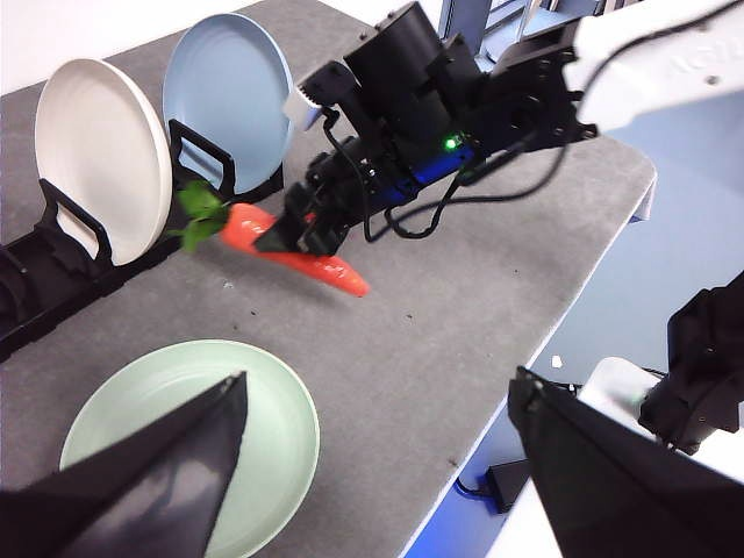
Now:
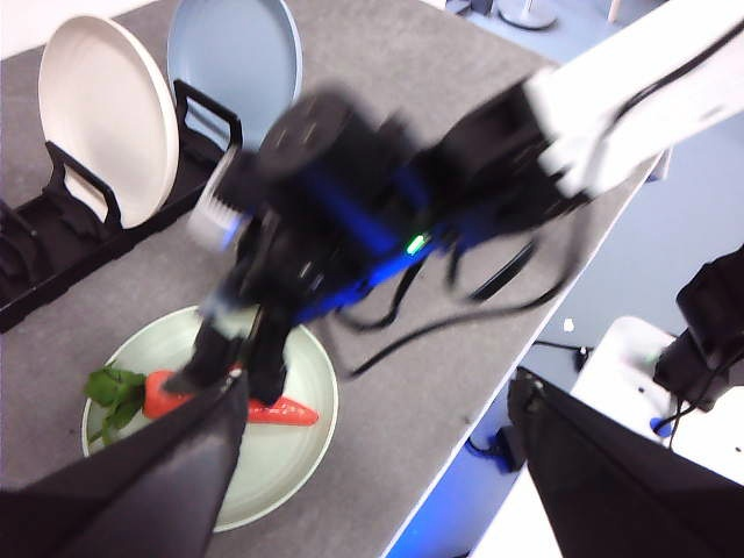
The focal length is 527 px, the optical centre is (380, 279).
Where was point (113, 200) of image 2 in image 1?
[104, 237]
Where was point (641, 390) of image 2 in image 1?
hidden
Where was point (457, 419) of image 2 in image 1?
[444, 461]
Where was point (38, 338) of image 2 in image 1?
[23, 376]
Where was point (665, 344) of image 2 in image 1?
[650, 386]
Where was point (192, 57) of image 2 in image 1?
[187, 97]
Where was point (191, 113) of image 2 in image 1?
[185, 151]
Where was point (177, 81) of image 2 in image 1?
[172, 121]
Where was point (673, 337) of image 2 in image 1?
[658, 379]
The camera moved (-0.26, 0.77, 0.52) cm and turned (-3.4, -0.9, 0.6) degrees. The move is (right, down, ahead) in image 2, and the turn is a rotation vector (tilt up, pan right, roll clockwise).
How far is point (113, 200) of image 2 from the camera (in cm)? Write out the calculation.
Match in image 1: (104, 237)
Lens distortion: small
Without the rotation = (104, 237) rotated by (3.4, 0.9, -0.6) degrees = (112, 209)
Parallax in y = 209 - 200 = 9 px, too small to triangulate
Depth by eye ~ 50.7 cm
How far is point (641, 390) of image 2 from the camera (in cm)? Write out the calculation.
Match in image 1: hidden, so can't triangulate
Depth by eye ~ 49.9 cm
